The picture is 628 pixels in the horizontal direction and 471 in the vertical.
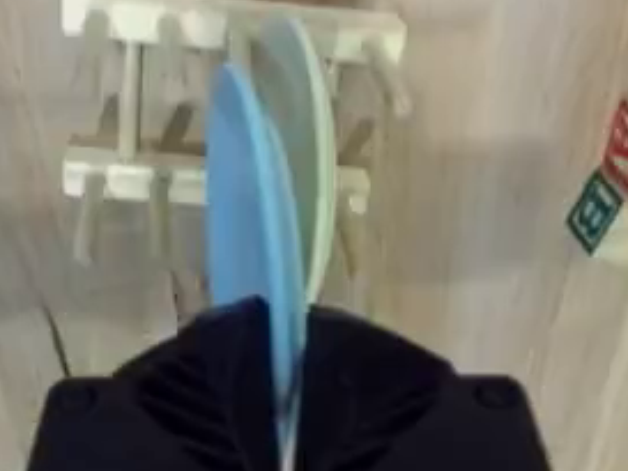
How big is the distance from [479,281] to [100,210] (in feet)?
0.598

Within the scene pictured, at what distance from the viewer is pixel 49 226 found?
0.364 metres

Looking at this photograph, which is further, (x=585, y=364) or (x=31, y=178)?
(x=585, y=364)

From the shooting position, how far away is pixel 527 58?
35.0 centimetres

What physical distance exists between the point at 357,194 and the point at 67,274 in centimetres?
13.6

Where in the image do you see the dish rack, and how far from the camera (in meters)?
(196,21), 0.307 meters

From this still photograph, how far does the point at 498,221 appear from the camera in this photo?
1.287 feet

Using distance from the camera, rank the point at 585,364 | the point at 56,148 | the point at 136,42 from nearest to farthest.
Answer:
the point at 136,42 → the point at 56,148 → the point at 585,364

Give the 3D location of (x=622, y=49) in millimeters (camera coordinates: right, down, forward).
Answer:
(125, -76, 353)

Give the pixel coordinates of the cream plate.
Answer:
(314, 127)

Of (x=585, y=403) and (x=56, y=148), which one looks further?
(x=585, y=403)

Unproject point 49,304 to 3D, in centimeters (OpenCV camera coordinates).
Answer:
(-12.3, 3.2, 38.6)

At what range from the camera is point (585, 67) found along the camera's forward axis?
0.356m

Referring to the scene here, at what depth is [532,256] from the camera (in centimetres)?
40.6

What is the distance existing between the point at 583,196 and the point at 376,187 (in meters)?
0.096

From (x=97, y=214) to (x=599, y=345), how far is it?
265mm

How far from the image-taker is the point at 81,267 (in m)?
0.377

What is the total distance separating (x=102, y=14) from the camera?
0.301m

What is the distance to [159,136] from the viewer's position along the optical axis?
346 mm
